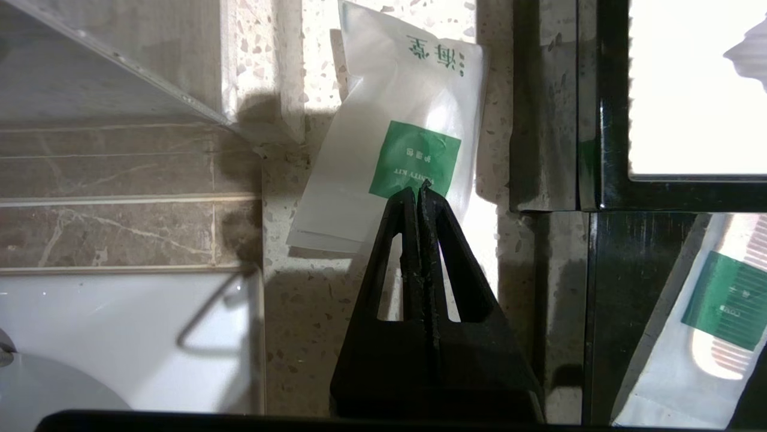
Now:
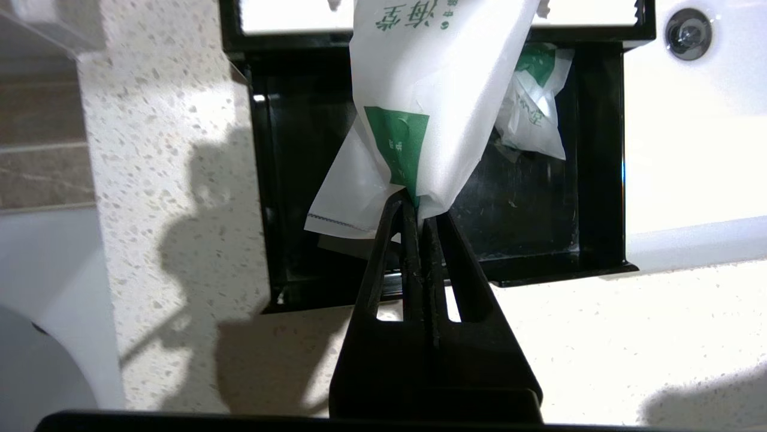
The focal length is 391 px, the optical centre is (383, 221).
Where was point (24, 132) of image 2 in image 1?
[138, 183]
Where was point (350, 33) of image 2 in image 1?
out of view
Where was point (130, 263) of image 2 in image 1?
out of view
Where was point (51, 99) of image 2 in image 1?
[169, 148]
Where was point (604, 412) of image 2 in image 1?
out of view
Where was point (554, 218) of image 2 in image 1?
out of view
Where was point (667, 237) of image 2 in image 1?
out of view
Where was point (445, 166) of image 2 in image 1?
moved
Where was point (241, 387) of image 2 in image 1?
out of view
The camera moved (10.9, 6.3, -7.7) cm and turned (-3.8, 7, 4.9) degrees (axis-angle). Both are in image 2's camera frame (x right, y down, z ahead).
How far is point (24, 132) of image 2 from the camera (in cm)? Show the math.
Match in image 1: (138, 183)
Lens distortion: small
Without the rotation = (138, 183) rotated by (3.8, -7, -4.9) degrees = (60, 177)
Disparity in y = 177 - 132 = 45 px
Pixels from centre = 177 - 221 = -44 px
Depth = (focal length · move down - pixels from centre · move ahead) / disparity = (391 · 6.3 - (-44) · (-7.7)) / 45 = (2463.3 - 338.8) / 45 = 2124.5 / 45 = 47.2 cm
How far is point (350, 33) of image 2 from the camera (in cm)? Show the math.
Match in image 1: out of view, so can't triangulate
Estimated depth ≈ 18.5 cm
